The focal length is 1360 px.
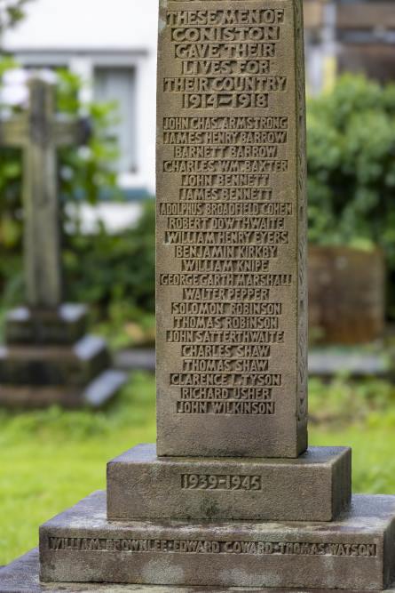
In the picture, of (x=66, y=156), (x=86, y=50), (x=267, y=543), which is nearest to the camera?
(x=267, y=543)

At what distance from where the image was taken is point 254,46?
538cm

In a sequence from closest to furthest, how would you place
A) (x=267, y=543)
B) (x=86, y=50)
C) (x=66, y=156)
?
(x=267, y=543), (x=66, y=156), (x=86, y=50)

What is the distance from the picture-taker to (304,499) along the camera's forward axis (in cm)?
524

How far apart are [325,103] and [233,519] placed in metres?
10.1

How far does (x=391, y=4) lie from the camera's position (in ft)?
57.7

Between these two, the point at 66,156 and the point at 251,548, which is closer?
the point at 251,548

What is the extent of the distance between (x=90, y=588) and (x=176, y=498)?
0.48 meters

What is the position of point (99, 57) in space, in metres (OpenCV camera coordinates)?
(-1.36, -3.32, 18.94)

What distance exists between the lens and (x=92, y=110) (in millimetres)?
13695

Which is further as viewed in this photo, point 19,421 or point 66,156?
point 66,156

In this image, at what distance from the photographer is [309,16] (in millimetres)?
17797

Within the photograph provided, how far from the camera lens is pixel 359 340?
13.3m

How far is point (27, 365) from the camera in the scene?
11320 mm

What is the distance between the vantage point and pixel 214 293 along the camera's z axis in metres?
5.46

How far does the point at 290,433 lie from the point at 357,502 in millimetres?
485

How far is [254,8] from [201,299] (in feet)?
3.84

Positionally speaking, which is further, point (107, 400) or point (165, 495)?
point (107, 400)

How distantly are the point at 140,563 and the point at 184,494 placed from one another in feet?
1.06

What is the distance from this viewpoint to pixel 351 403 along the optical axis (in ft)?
37.0

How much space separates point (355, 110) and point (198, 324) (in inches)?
395

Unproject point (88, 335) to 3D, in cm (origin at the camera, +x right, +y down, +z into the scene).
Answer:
(-97, 35, 1216)

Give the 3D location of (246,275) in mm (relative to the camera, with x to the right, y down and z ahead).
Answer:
(194, -85, 5414)
